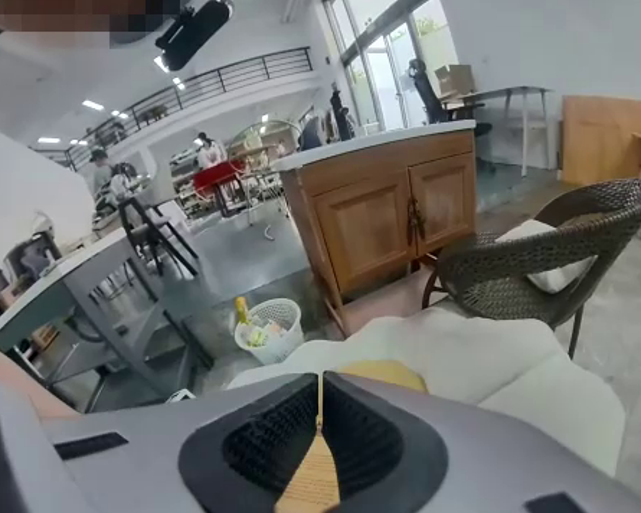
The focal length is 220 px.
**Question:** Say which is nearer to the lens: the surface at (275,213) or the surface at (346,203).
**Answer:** The surface at (346,203).

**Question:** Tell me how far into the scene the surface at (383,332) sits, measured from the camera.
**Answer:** 62 centimetres.

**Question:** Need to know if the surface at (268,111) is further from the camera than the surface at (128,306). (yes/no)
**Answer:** Yes.

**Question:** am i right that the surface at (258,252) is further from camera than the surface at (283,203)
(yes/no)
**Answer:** No.

